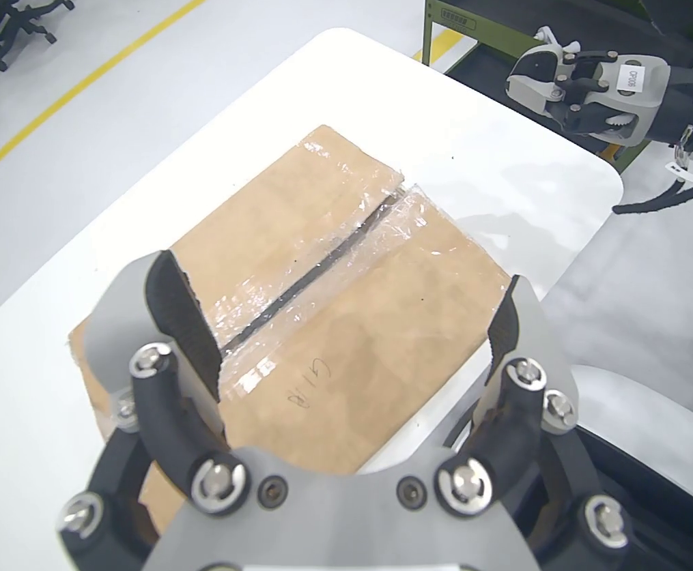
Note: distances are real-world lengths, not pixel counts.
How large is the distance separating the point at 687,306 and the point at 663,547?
0.71m

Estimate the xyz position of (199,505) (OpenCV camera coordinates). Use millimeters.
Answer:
(-26, 38, 58)

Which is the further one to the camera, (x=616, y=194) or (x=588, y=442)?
(x=588, y=442)

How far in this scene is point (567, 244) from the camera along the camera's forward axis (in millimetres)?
405

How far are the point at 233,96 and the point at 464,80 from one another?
1.02 metres

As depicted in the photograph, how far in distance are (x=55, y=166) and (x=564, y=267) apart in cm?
207.4

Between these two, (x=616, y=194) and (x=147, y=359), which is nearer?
(x=147, y=359)

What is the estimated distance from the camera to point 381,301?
9.73 inches

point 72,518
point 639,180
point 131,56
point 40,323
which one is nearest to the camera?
point 72,518

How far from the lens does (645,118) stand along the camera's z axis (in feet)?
0.74

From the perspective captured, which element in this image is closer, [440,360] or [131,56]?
[440,360]

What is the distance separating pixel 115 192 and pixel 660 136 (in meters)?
1.71

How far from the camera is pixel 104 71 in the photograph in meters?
1.67

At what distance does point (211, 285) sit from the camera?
0.27m

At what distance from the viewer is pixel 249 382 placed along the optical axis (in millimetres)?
244

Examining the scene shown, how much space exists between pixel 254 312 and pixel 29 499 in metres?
0.46

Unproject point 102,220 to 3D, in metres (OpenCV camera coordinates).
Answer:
(-0.413, -0.109, 0.529)

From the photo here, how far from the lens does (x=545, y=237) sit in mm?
414

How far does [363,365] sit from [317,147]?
0.20 metres

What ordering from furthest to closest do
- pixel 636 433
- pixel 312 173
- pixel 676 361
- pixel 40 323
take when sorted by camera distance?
pixel 676 361
pixel 636 433
pixel 40 323
pixel 312 173

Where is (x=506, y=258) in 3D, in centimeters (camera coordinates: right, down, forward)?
(20.5, -3.5, 41.5)

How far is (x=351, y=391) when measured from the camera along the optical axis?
0.768ft

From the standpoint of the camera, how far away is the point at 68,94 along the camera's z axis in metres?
1.65
